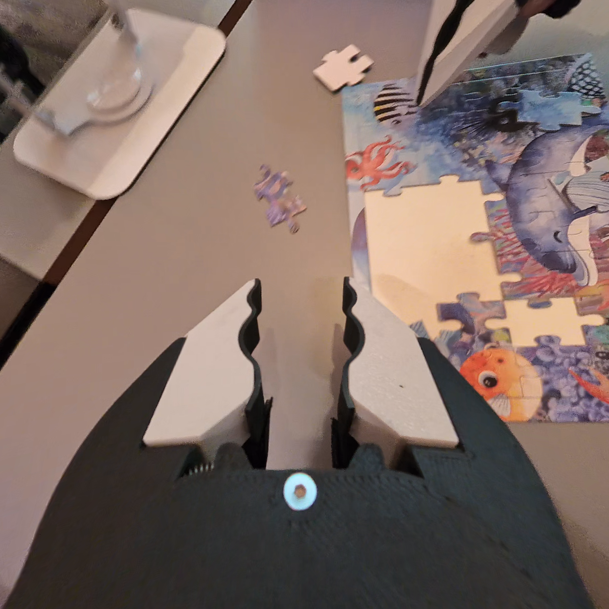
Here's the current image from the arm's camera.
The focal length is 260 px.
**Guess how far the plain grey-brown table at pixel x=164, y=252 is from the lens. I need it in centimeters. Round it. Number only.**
24

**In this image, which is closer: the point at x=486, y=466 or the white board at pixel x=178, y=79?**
point at x=486, y=466

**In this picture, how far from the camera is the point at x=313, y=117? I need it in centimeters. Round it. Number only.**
26

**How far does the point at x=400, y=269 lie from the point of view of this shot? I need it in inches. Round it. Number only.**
8

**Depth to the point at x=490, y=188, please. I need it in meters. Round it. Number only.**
0.22

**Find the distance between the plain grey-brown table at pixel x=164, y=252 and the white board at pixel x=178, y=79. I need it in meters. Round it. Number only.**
0.20

